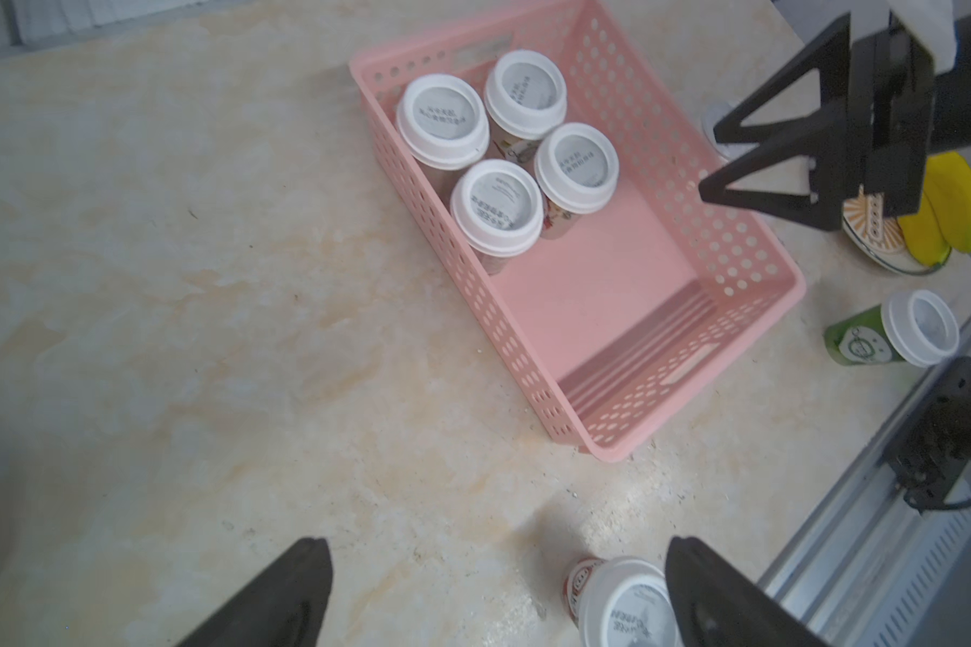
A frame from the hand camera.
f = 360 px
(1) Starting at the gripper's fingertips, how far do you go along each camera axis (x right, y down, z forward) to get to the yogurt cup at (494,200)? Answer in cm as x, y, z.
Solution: (0.7, -15.0, 18.6)
